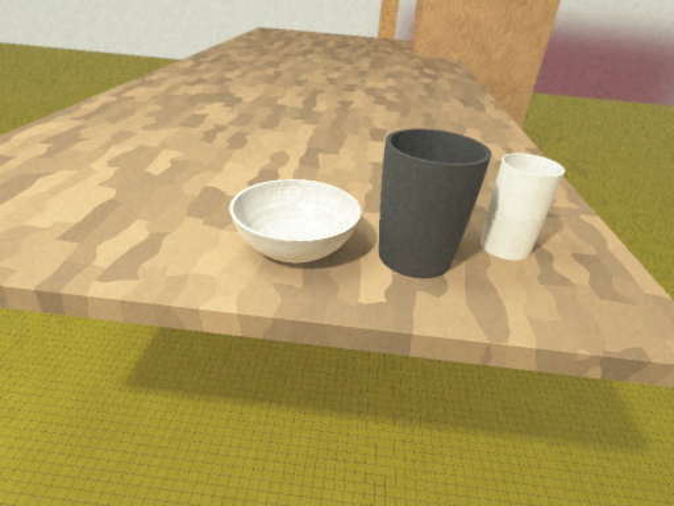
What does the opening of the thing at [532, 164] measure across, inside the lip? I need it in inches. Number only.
2
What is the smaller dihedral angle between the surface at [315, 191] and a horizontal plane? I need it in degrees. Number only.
72
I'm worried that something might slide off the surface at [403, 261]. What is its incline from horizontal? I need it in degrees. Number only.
84
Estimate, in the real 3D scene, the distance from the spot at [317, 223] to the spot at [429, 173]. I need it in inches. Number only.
6
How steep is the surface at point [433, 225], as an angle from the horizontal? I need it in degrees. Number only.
85
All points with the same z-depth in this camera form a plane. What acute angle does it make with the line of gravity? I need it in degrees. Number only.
33
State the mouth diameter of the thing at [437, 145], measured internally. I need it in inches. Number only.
3
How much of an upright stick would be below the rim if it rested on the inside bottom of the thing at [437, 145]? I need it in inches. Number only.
5
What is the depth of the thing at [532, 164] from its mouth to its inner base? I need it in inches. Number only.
4
